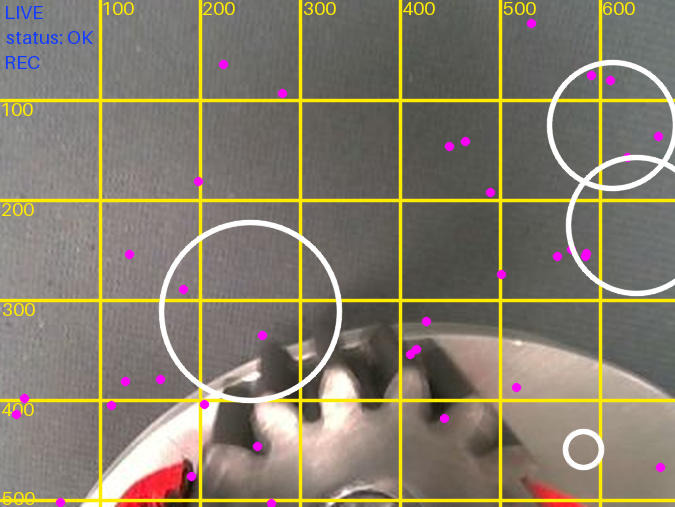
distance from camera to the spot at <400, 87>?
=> 111 mm
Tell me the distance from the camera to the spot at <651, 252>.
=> 119 mm
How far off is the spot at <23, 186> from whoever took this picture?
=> 107 mm
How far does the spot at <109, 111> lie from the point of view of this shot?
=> 107 mm
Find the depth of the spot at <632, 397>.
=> 110 mm
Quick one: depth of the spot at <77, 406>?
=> 113 mm
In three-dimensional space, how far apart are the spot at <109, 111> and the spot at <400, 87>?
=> 43 mm
